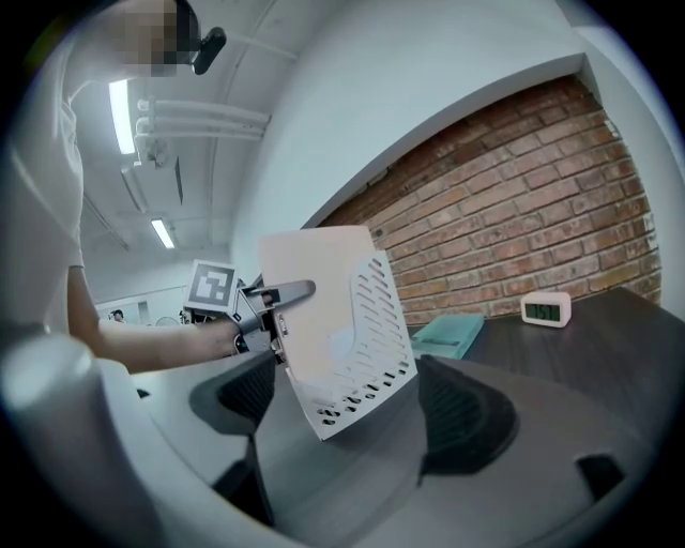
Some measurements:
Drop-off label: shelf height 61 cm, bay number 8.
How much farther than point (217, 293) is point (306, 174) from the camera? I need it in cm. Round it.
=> Something like 67cm.
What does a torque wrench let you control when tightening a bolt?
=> It lets you control how much turning force is applied to the bolt.
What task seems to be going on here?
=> Someone seems to be handling a pale folder or board together with a white perforated holder, using a hand-held gripper.
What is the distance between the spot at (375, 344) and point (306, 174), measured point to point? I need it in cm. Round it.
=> approx 93cm
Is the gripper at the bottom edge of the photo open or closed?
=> The gripper is open, with its two dark jaws apart.
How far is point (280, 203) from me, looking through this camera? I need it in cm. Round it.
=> Around 112cm.
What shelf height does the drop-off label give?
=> 61 cm
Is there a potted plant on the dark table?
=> No, there isn't.
